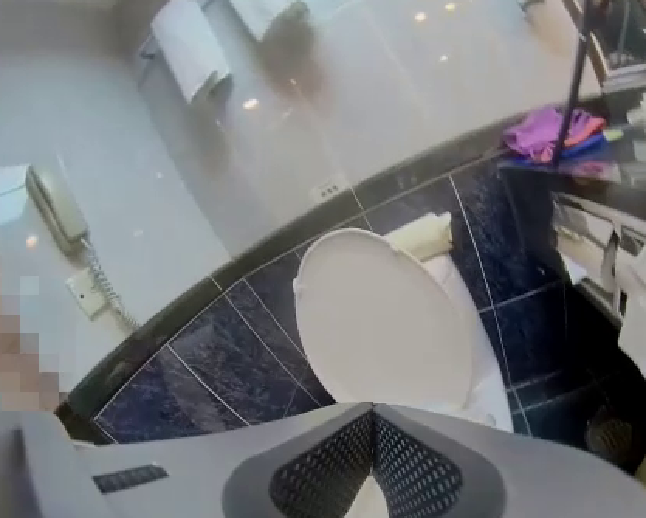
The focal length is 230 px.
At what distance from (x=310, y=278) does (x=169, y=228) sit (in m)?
0.455

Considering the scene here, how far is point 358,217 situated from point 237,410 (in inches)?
23.75

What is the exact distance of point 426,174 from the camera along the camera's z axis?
1.640 feet

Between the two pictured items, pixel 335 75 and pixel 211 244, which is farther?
pixel 211 244

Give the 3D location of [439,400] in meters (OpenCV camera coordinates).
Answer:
(0.236, 0.300, 0.397)

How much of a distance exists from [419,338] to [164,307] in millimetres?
590

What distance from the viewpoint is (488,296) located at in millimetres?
549

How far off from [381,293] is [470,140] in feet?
1.320

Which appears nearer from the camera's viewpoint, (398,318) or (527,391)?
(398,318)

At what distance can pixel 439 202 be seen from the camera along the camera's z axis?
51.3 cm

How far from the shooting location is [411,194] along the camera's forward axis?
52.9 centimetres

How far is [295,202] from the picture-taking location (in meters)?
0.635

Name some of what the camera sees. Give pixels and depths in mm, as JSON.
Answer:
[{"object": "lid", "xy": [381, 321], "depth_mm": 434}]

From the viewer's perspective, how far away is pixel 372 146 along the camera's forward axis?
51.9 cm

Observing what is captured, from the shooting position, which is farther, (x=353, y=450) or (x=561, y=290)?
(x=561, y=290)

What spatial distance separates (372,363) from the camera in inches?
17.98

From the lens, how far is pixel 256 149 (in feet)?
2.006

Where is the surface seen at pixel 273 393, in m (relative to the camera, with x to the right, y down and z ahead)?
(-0.170, 0.415, 0.676)
